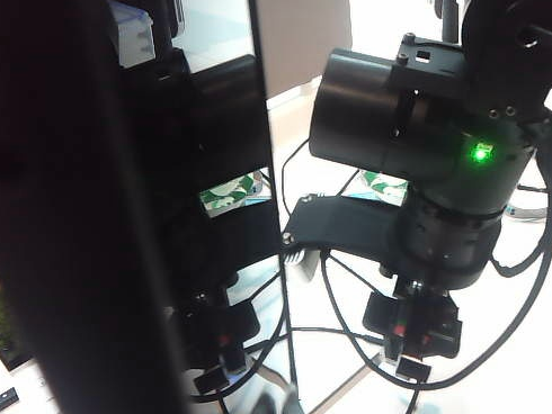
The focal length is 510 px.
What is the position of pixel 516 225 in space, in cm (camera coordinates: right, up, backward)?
(24.3, -1.9, -50.6)

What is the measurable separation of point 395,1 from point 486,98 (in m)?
0.995

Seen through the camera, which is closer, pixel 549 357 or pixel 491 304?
pixel 549 357

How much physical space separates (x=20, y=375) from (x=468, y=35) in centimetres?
44.1

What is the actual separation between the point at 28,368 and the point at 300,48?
55.4 cm

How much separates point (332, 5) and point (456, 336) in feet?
2.010

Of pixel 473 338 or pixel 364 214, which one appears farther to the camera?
pixel 473 338

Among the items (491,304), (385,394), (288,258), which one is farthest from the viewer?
(491,304)

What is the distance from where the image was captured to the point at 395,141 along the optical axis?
0.254m

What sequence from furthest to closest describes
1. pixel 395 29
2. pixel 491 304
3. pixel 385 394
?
pixel 395 29 → pixel 491 304 → pixel 385 394

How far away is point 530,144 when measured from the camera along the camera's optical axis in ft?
0.778

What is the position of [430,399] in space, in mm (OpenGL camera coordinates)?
(115, -143, -374)

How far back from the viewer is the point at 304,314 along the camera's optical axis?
0.453m

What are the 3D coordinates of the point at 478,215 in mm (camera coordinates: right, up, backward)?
(108, -5, -268)

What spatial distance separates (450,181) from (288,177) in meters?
0.394

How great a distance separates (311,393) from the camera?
0.391 metres

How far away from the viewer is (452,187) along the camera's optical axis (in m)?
0.261

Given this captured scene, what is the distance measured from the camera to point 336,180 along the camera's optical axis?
62.4cm

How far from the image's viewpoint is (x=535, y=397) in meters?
0.361

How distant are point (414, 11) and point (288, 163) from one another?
0.588m

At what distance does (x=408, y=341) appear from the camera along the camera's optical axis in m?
0.298

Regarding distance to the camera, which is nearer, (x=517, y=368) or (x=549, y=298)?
(x=517, y=368)

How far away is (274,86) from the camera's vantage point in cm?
77.5
